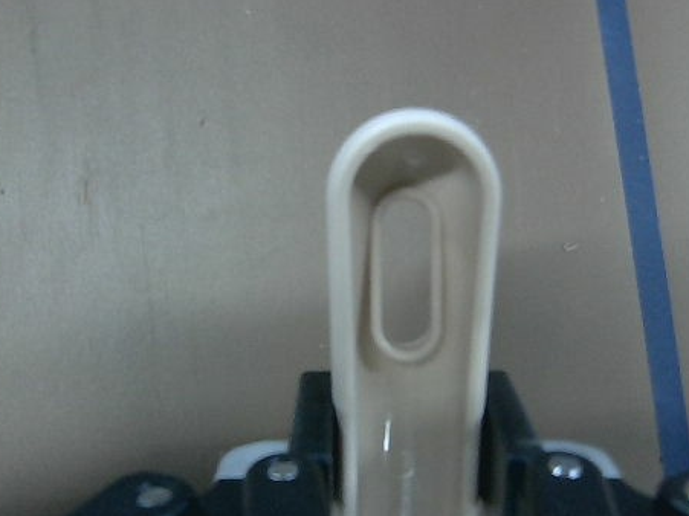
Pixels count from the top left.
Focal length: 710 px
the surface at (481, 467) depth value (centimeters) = 14.2
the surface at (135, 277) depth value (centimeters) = 22.2
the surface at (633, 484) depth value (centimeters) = 21.6
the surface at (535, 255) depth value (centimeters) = 22.1
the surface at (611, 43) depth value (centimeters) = 22.7
